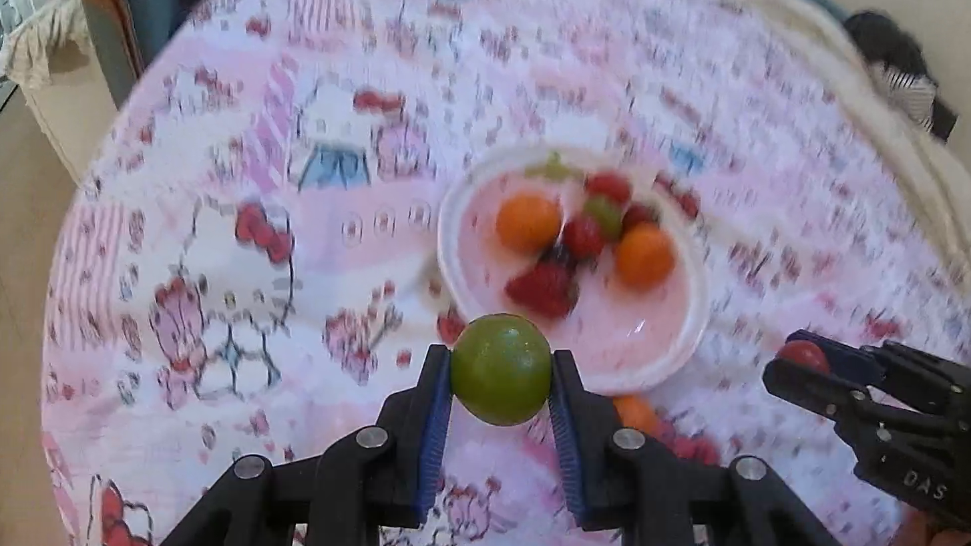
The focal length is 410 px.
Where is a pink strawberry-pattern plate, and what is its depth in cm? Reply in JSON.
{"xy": [630, 341], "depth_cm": 26.5}
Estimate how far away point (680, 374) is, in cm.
25.2
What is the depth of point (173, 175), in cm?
21.3
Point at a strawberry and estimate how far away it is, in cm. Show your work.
Pixel: (545, 290)
Endpoints: (519, 274), (575, 302)
Size in pixels = √((575 - 519)² + (302 - 274)²) = 63 px
Real size ≈ 3.9 cm
Distance from the camera = focal length × real size / size in pixels = 410 × 3.9 / 63 = 25.4 cm
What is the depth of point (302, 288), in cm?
22.6
